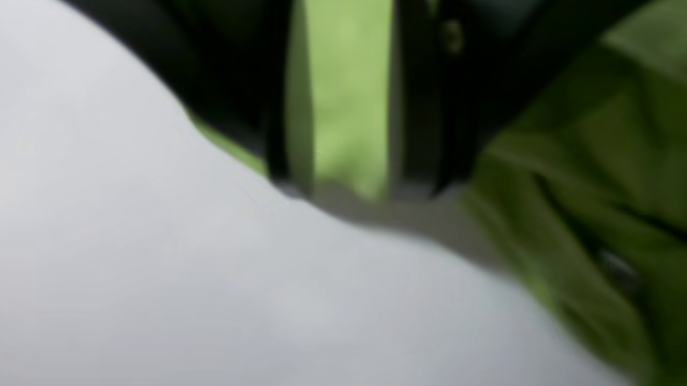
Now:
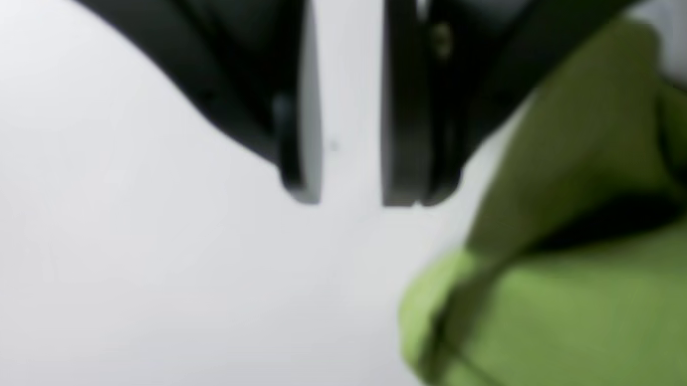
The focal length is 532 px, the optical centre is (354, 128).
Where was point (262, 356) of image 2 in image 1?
[64, 76]
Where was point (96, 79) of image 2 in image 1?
out of view
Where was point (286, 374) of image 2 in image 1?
[82, 96]
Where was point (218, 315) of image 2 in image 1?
[31, 34]
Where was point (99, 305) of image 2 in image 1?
out of view
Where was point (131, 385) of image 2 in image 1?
out of view
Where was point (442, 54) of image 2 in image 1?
on the gripper
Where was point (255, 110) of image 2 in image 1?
on the gripper
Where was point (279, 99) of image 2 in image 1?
on the gripper
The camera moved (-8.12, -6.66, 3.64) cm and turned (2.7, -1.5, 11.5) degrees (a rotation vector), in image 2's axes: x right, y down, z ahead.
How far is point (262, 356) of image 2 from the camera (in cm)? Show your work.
Same point in image 1: (64, 76)
Lens distortion: small
Corrected for the turn = (64, 76) rotated by (-2.7, 1.5, -11.5) degrees = (80, 158)
Parallax in y = 158 − 356 = -198 px
Pixels from centre = 158 − 128 = 30 px
Depth = (focal length × move down − pixels from centre × move ahead) ÷ parallax = (532 × (-6.66) − 30 × 3.64) ÷ (-198) = (-3543.12 − 109.2) ÷ (-198) = -3652.32 ÷ (-198) = 18.4 cm
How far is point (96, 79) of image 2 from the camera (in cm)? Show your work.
Same point in image 1: out of view, so can't triangulate
Estimated depth ≈ 18.6 cm
